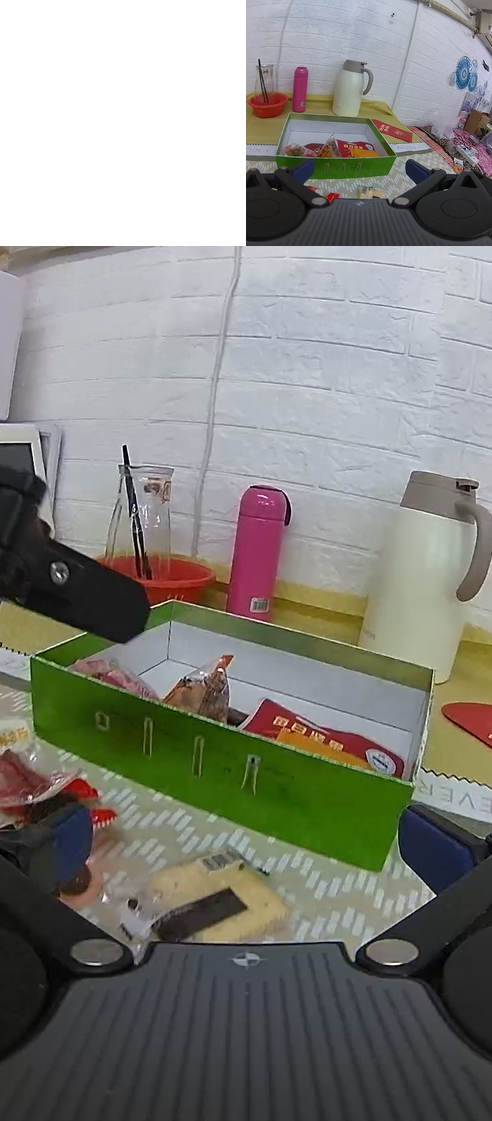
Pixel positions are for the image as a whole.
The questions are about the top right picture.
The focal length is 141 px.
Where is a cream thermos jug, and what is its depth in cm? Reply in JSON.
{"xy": [349, 91], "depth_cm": 59.4}
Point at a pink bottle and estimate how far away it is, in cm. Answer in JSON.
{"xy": [300, 89], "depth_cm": 54.2}
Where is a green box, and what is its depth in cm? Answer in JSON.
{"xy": [336, 166], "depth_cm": 29.0}
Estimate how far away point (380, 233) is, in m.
0.041
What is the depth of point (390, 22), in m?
0.589
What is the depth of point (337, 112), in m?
0.641
